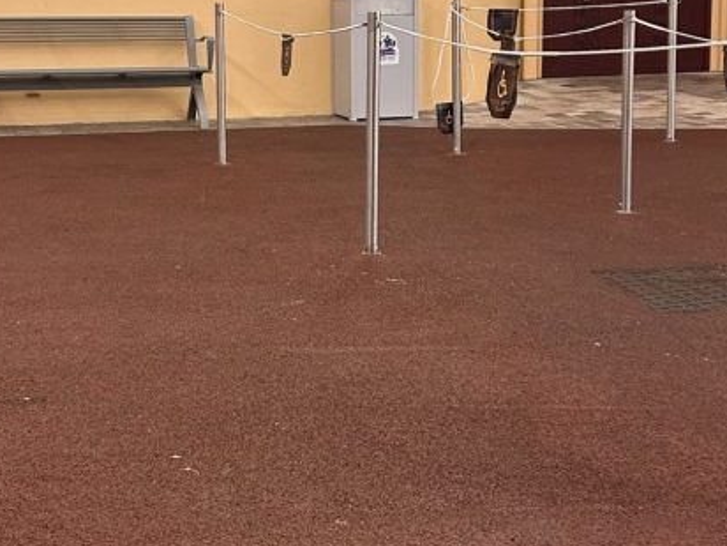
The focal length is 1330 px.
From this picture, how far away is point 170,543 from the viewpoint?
2936mm

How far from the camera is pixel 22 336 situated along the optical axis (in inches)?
182

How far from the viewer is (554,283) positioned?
5.39 meters

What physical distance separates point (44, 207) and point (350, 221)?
5.69 ft

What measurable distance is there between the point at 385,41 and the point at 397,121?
2.24ft

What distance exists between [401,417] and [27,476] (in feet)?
3.41

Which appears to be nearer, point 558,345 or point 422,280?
point 558,345

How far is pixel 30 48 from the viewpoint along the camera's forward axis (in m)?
10.9

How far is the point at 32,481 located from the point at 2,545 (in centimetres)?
37

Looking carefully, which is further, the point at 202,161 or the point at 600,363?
the point at 202,161

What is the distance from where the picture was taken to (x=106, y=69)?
10.8 m

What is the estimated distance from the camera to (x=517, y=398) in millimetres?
3939

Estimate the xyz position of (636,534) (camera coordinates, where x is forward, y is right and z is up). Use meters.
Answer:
(2.98, 0.60, -0.57)

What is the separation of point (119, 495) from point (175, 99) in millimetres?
8533

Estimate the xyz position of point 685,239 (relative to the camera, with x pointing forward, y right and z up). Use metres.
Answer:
(6.29, 1.51, 0.16)

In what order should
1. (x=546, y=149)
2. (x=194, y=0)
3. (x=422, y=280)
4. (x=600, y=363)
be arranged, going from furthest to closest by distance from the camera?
(x=194, y=0)
(x=546, y=149)
(x=422, y=280)
(x=600, y=363)

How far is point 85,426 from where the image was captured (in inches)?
145

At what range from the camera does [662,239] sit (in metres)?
6.30

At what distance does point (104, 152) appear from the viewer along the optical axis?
31.1 feet

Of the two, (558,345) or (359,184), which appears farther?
(359,184)

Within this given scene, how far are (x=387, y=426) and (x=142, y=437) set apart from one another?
67 centimetres

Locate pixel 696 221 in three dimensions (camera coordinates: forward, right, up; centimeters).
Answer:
(672, 167, 26)

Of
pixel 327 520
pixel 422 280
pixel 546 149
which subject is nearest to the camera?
pixel 327 520
